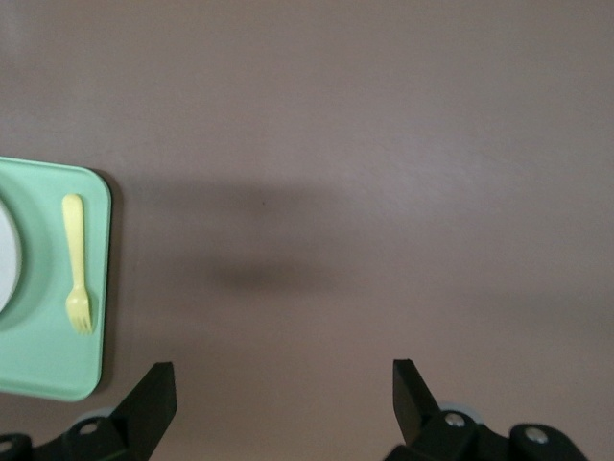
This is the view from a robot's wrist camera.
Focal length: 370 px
What's the lateral misalignment of the tray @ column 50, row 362 relative to the jaws (inches)? Roughly is fine. Reply in plain English. -> Just about 11in to the left.
Would you say the end effector should go up or down, in its camera view, to point directly at the plate @ column 10, row 239? Reply in plain English. -> Up, as the camera sees it.
Project the fingertip-to-fork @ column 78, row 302 vector onto the approach axis: how long is it (inches)? Roughly is fine. Reply in plain English. -> 10in in the pointing direction.
How far from the camera would you say the tray is (inches)? Roughly is fine. Reply in plain English. -> Estimated at 17in.
